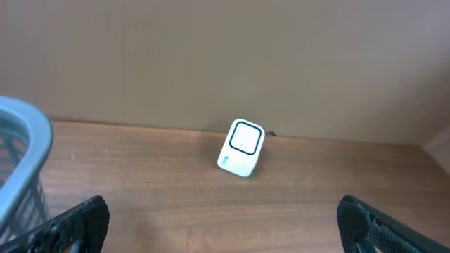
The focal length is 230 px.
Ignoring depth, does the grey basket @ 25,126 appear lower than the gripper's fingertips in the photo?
No.
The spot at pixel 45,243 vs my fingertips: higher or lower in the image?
Lower.
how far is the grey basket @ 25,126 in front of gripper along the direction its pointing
13.0 cm.
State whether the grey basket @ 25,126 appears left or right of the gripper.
Left.
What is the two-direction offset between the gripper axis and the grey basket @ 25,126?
Left: 19.9 cm, down: 2.5 cm.
